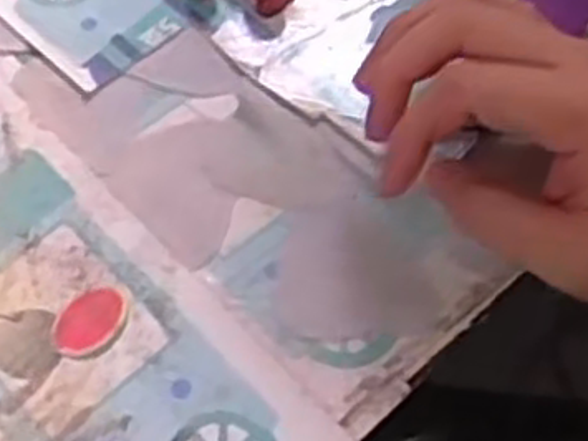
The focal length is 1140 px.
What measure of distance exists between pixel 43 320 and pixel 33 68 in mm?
118

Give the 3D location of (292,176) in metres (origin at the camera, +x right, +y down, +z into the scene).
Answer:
(-0.001, -0.018, 0.464)

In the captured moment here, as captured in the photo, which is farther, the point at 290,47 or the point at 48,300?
the point at 290,47

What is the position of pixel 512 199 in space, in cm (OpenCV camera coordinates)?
(7.6, -0.7, 41.4)

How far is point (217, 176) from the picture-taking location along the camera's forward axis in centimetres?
46.6

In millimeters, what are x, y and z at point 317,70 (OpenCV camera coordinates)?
(9, -65, 495)

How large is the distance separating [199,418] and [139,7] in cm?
19.1

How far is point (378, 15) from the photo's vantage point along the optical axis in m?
0.507

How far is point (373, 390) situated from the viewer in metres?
0.431

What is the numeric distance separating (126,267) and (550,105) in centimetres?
16.8

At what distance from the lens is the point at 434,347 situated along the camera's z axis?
44.2 centimetres

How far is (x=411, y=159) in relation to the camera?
16.19 inches

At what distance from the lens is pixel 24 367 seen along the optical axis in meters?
0.423

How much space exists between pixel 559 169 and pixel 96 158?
18.2 centimetres

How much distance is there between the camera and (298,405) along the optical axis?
426 millimetres

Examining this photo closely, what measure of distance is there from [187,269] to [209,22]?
12.1 cm

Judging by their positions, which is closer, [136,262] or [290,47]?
[136,262]

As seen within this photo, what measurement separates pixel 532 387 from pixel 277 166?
33.0cm

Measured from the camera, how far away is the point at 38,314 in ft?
1.425

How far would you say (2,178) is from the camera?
46.0 centimetres
